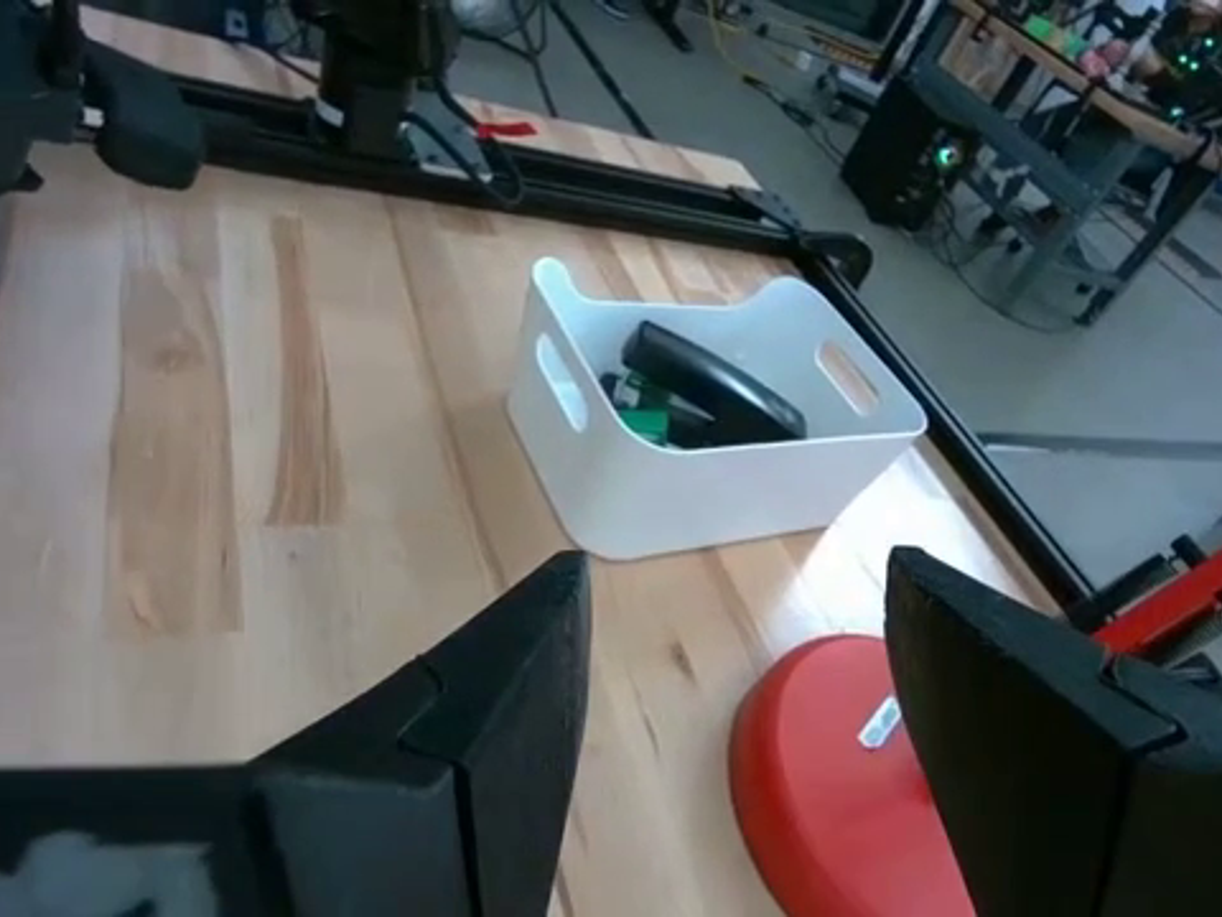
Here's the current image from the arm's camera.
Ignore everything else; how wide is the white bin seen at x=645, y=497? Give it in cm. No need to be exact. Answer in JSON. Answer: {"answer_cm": 21}
